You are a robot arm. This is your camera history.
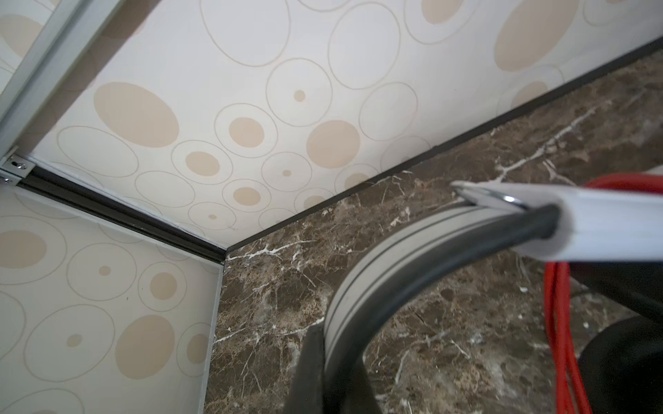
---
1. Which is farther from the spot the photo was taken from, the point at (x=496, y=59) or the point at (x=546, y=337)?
the point at (x=496, y=59)
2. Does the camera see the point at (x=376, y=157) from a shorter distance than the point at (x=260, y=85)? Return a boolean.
false
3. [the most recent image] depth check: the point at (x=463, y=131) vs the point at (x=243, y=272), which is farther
the point at (x=243, y=272)
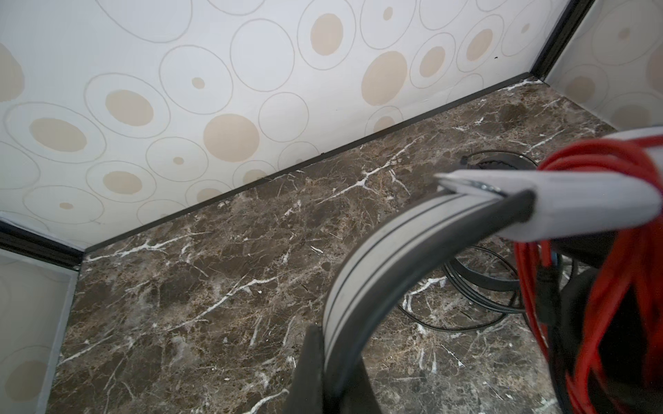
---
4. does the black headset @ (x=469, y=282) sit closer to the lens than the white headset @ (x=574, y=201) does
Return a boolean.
false
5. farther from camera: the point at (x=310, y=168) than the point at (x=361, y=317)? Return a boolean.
true
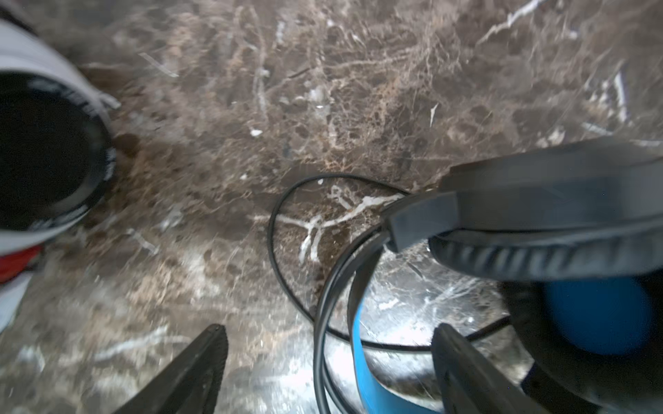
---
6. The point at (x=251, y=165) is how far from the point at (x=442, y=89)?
15.7 centimetres
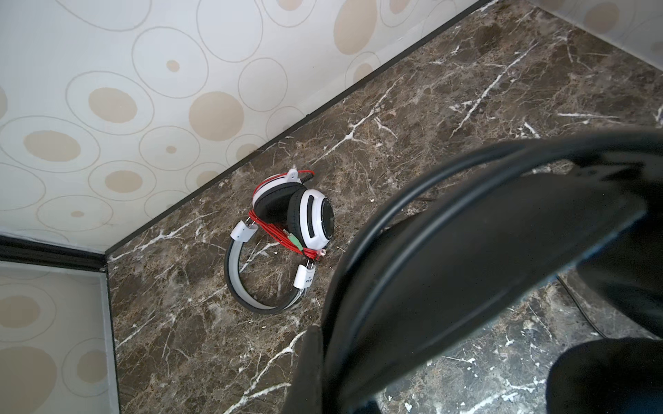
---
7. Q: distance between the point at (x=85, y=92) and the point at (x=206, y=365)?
44.3 centimetres
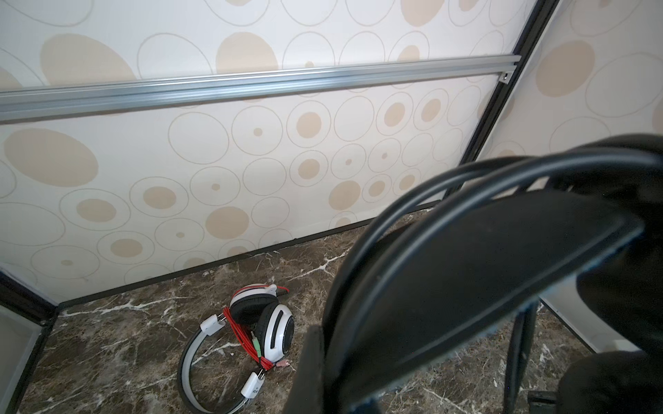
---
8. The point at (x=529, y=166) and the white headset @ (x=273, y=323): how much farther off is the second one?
36.7 centimetres
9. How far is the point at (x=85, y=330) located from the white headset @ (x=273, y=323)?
43.0 centimetres
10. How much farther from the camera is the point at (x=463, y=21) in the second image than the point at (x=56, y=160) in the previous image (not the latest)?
6.5 centimetres
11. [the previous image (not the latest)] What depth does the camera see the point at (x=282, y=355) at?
38.0 centimetres
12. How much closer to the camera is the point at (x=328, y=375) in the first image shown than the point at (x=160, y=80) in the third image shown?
9.7 centimetres
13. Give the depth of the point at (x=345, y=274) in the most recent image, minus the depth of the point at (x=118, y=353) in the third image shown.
-6.7 centimetres
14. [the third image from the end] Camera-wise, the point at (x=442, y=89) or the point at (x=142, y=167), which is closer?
the point at (x=142, y=167)
